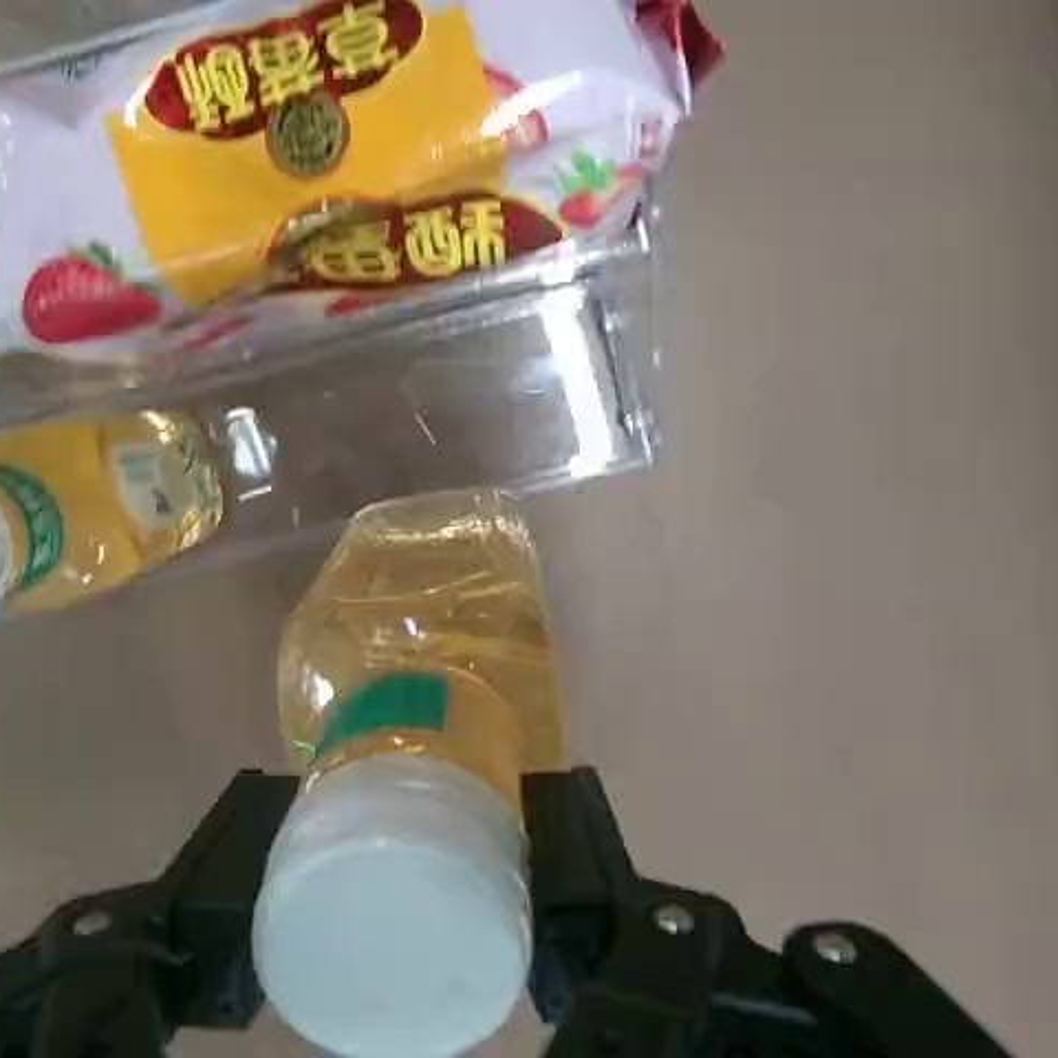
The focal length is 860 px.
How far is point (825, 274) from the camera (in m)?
0.349
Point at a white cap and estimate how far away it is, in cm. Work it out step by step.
Location: (393, 942)
Endpoints: (256, 905), (527, 905)
Apparent size = 527 − 256 = 271 px
Physical size ≈ 3.3 cm
Depth = focal length × physical size ÷ apparent size = 860 × 3.3 ÷ 271 = 10.5 cm
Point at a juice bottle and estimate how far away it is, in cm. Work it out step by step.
Location: (51, 512)
Endpoints: (3, 433), (37, 606)
Apparent size = √((37 − 3)² + (606 − 433)²) = 176 px
Physical size ≈ 5.5 cm
Depth = focal length × physical size ÷ apparent size = 860 × 5.5 ÷ 176 = 26.9 cm
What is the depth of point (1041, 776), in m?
0.384
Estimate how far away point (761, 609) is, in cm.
37.4
